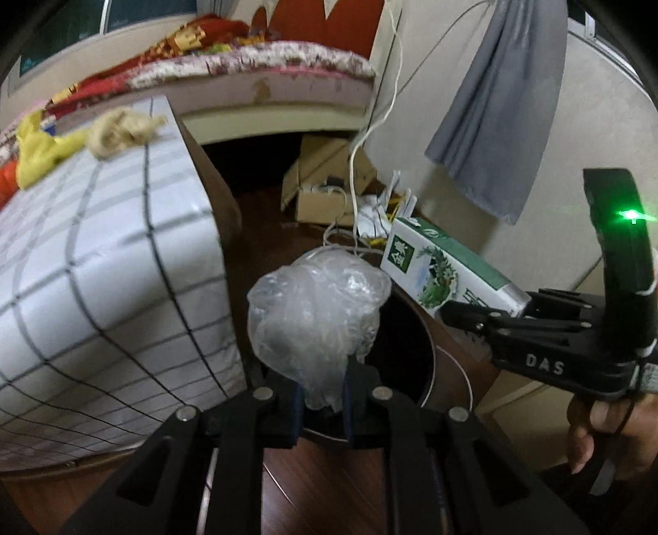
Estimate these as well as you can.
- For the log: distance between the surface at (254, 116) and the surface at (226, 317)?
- 671 mm
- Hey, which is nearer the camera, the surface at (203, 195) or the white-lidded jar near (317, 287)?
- can't see any white-lidded jar
